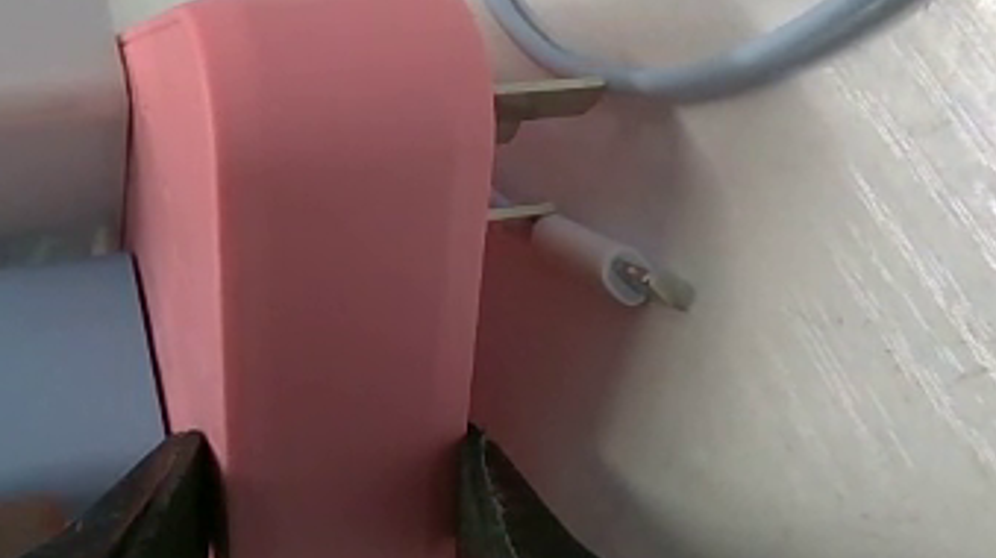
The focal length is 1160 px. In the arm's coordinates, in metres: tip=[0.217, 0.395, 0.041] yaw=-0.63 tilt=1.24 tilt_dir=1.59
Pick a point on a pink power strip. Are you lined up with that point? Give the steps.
Pink power strip: pixel (307, 418)
Where the gripper would land if lowered straight down: (509, 448)
Gap right in the picture ≈ 0.016 m (measured parallel to the ground, though from here the point appears left of the landing spot)
Gap up in the picture ≈ 0.008 m
Picture right, in the arm's axes = (cos(yaw), sin(yaw)) = (cos(-0.63), sin(-0.63)) = (0.808, -0.589)
Picture up, in the arm's axes = (-sin(yaw), cos(yaw)) = (0.589, 0.808)
Move = gap right · picture right + gap up · picture up = 0.016 · (0.808, -0.589) + 0.008 · (0.589, 0.808) = (0.018, -0.003) m
Goal = tip + move = (0.217, 0.395) + (0.018, -0.003) = (0.235, 0.392) m
Length of the move = √(0.018² + (-0.003)²) = 0.018 m
Lined up (within 0.02 m)? 0.018 < 0.02, so yes
